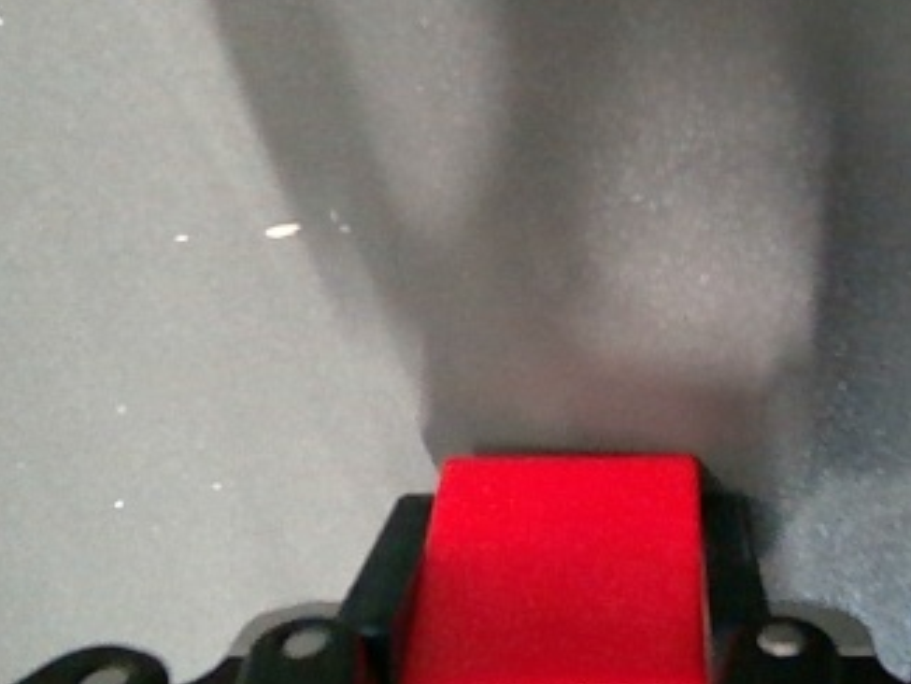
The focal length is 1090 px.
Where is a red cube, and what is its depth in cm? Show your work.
Position in the image: (559, 648)
Edges: (407, 648), (707, 648)
Apparent size = 707 - 407 = 300 px
True size ≈ 3.4 cm
Depth = focal length · true size / apparent size = 1090 · 3.4 / 300 = 12.4 cm
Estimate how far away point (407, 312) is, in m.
0.136
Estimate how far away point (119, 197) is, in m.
0.134
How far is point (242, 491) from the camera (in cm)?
16.6
